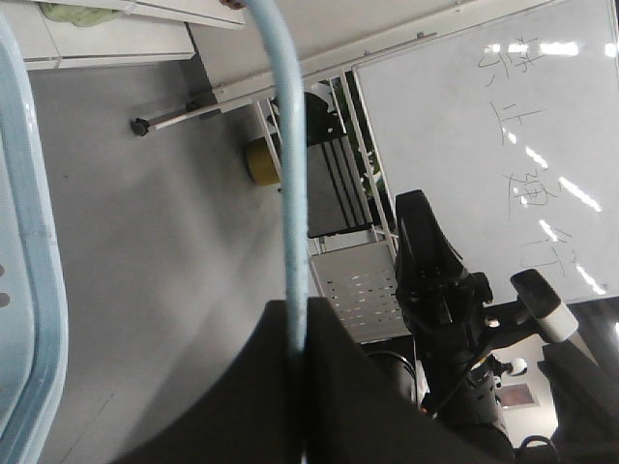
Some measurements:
Is there a whiteboard in view? Reply YES or NO.
Answer:
YES
Estimate depth: the surface at (87, 301). Answer in m. Digits only.
Answer:
1.34
